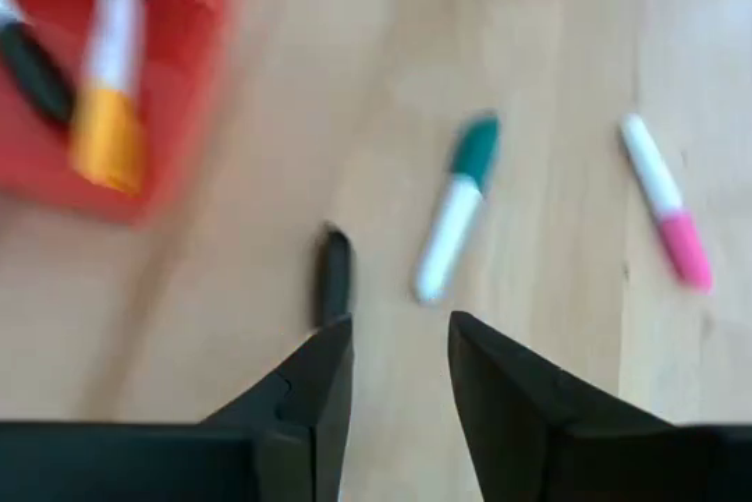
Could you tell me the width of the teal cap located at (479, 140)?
1.6 cm
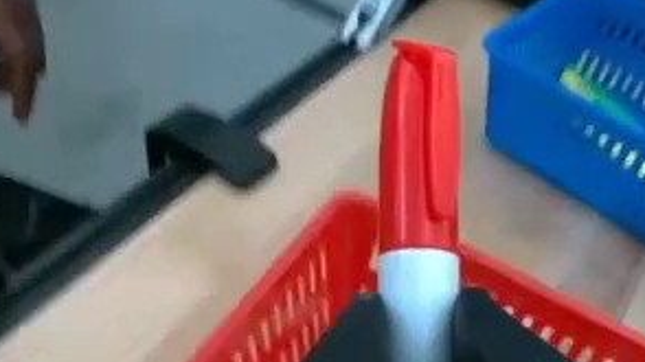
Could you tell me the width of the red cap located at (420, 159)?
1.2 cm
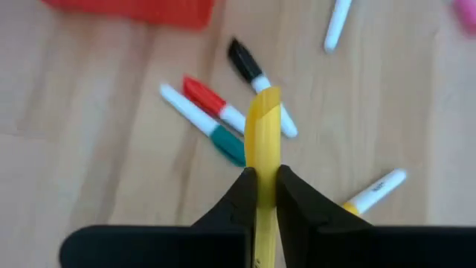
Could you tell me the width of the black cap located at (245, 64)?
1.4 cm
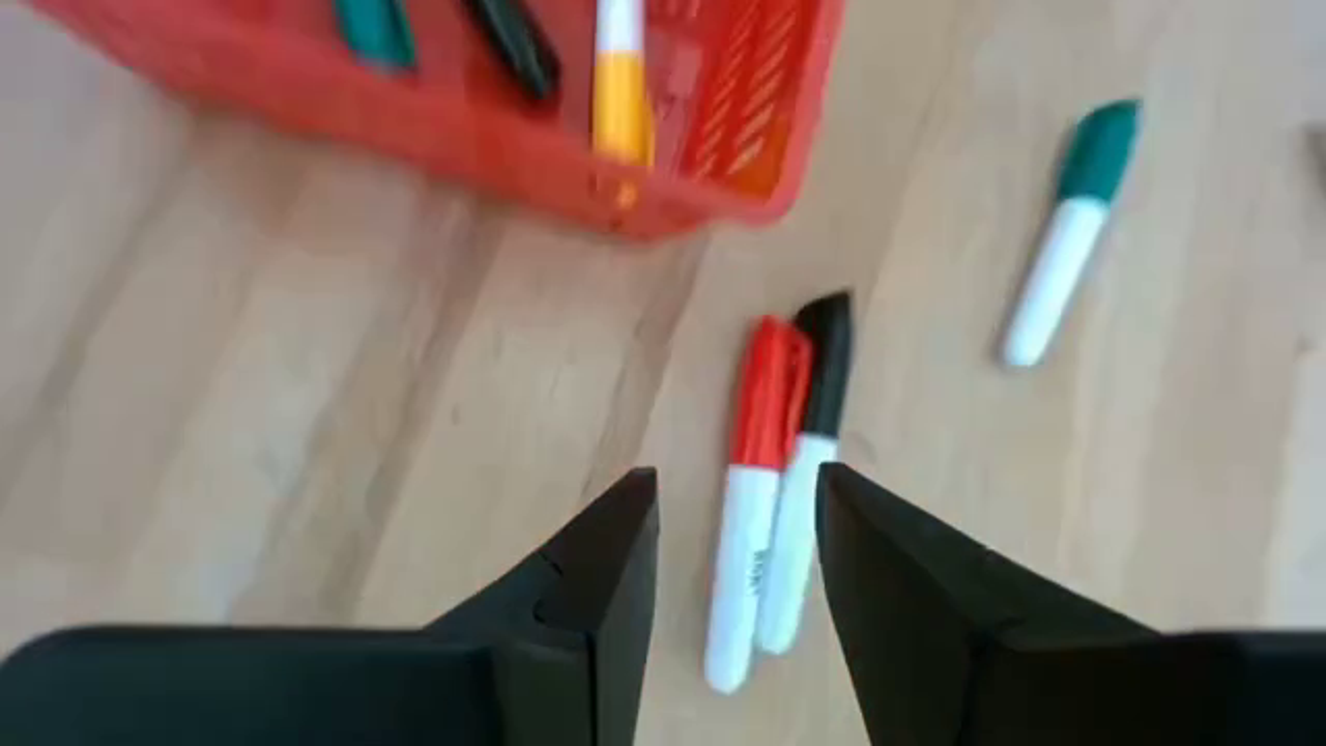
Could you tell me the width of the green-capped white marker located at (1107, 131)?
1.4 cm
